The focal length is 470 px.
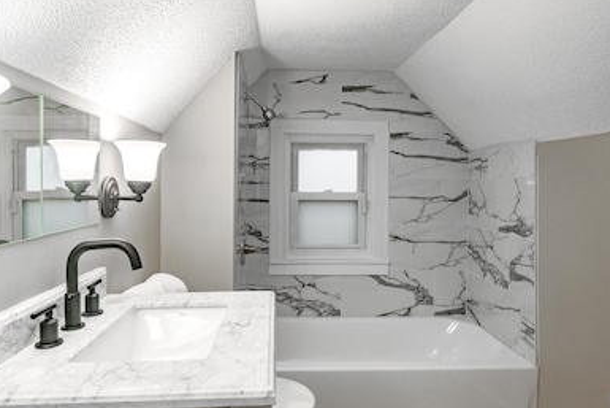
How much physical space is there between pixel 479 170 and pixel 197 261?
202cm

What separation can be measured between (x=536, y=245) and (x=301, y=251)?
61.2 inches

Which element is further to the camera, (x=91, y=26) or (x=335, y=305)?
(x=335, y=305)

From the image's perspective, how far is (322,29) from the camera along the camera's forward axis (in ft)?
7.97

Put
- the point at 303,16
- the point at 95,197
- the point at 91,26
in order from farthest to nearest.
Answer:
the point at 303,16 > the point at 95,197 > the point at 91,26

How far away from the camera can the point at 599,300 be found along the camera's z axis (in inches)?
83.0

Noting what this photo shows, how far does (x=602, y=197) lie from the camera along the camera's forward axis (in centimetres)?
209

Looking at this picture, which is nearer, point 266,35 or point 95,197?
point 95,197

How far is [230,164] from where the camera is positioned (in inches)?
101

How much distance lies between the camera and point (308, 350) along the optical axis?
334 centimetres

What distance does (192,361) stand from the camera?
46.9 inches

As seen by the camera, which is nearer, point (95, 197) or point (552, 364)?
point (95, 197)

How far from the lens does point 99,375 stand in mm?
1090

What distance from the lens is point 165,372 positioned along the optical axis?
1.11 m

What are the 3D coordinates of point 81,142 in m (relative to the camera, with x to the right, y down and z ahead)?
(-0.74, -0.21, 1.55)

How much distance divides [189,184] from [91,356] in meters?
1.36

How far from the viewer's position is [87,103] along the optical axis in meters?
1.69

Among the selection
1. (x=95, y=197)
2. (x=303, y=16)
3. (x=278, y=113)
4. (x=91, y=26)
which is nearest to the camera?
(x=91, y=26)

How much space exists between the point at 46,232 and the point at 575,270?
7.38 ft

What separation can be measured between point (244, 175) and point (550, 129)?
169cm

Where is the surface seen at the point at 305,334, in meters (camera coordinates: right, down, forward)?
(0.00, 0.91, 3.35)

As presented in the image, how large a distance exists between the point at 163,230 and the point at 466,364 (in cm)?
181

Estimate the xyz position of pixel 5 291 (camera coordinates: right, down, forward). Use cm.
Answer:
(-77, 22, 121)
